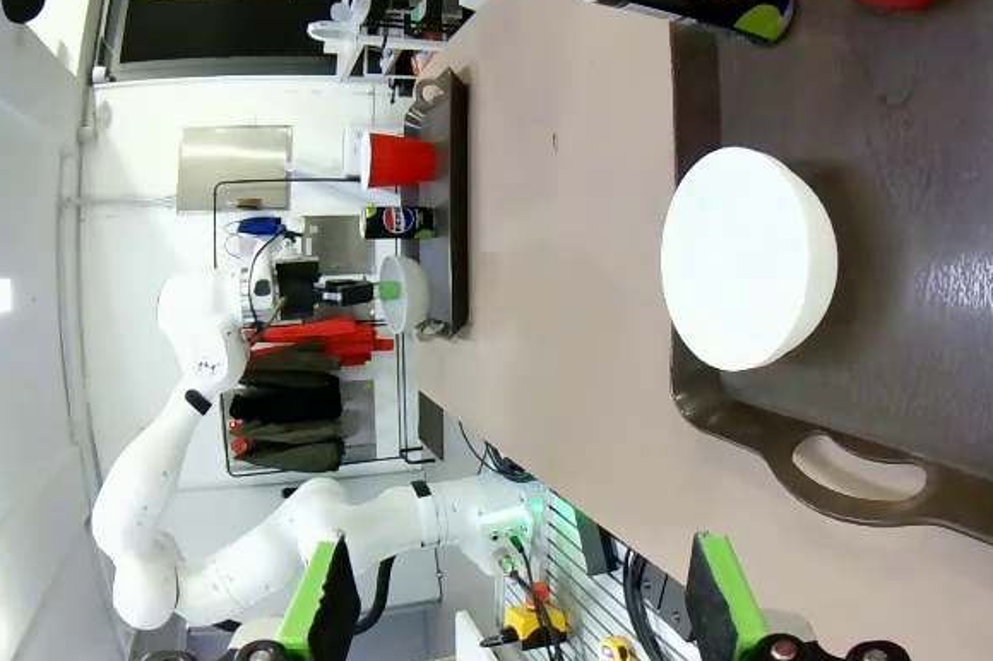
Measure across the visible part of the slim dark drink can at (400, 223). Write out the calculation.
True size ≈ 11.7 cm
Opposite edges: (360, 223), (434, 223)
Size in the image = 434 − 360 = 74 px
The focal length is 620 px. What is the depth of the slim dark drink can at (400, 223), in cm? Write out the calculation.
Distance from the camera = focal length × true size ÷ size in the image = 620 × 11.7 ÷ 74 = 98.0 cm
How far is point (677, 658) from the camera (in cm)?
66.5
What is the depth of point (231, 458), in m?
3.993
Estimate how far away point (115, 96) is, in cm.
334.2
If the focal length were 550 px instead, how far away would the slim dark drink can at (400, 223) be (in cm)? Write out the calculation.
Distance from the camera = focal length × true size ÷ size in the image = 550 × 11.7 ÷ 74 = 87.0 cm
